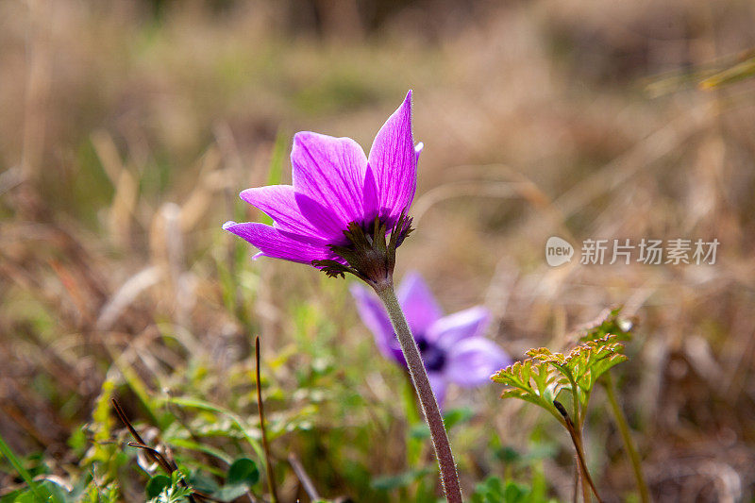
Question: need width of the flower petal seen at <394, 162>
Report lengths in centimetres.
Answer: 1.2

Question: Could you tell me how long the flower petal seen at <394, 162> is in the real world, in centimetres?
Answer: 3.2

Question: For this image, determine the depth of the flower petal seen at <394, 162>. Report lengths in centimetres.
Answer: 25.4

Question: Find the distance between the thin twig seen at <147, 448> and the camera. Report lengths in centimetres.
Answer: 26.6

